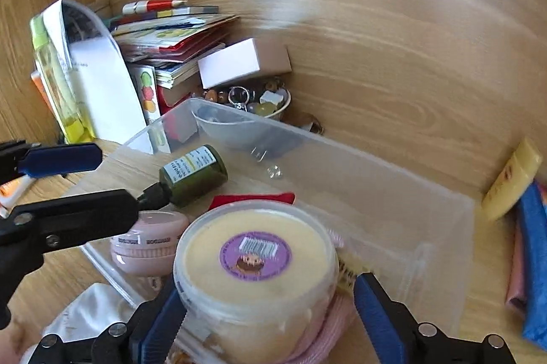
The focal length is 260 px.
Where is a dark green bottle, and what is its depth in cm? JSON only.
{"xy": [189, 177], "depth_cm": 21.0}
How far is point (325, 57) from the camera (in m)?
0.242
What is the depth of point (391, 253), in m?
0.204
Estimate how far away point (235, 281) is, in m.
0.096
